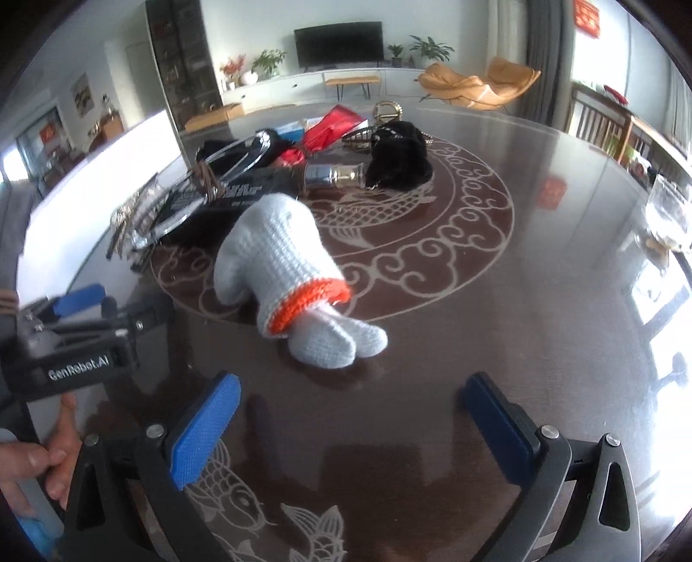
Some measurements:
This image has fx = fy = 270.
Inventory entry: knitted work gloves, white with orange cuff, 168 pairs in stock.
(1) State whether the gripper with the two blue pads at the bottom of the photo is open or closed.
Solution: The gripper is open, with its two blue pads set well apart.
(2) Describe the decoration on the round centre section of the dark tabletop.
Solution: It has pale line drawings of fish and swirling, cloud-like scrolls.
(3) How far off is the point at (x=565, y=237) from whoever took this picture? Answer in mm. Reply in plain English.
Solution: From where the picture was taken, the point at (x=565, y=237) is about 155 millimeters away.
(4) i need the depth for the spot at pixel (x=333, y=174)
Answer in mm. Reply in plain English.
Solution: The camera sees the spot at pixel (x=333, y=174) at a depth of 190 millimeters.
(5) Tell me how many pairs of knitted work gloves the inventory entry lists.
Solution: The entry lists 168 pairs of knitted work gloves in stock.
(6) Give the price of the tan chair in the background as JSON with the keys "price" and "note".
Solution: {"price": null, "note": "The photo can't show what the chair cost."}
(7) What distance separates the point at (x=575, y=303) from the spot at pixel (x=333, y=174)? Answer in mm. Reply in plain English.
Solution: The spot at pixel (x=333, y=174) lies at a distance from the point at (x=575, y=303) of about 194 millimeters.
